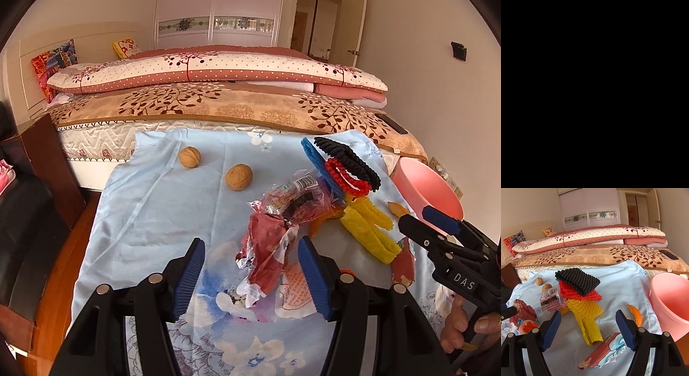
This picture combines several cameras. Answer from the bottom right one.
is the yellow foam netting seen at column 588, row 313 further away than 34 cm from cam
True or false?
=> False
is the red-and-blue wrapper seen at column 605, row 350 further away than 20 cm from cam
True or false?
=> False
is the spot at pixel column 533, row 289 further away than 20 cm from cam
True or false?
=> True
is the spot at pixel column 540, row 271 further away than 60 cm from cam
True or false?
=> False
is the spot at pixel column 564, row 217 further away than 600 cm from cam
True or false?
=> False
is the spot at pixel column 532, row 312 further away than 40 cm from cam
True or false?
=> False
